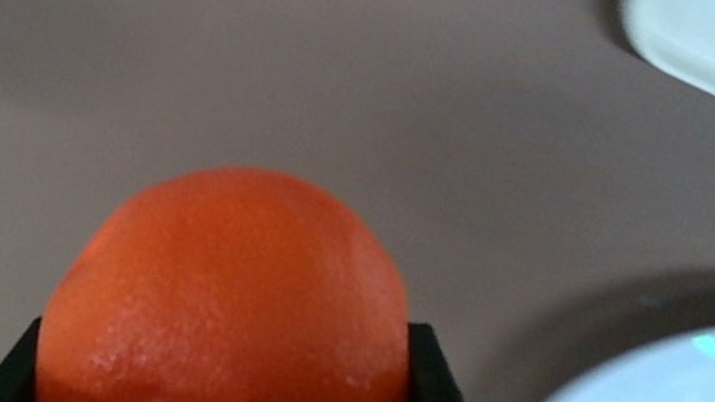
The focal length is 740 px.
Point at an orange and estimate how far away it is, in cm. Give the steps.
Location: (224, 338)
Edge pixels: (36, 356), (406, 356)
Apparent size = 406 - 36 = 370 px
Real size ~ 6.7 cm
Depth = focal length * real size / apparent size = 740 * 6.7 / 370 = 13.4 cm
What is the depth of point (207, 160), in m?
0.318
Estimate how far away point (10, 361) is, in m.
0.134
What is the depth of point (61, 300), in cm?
13.7
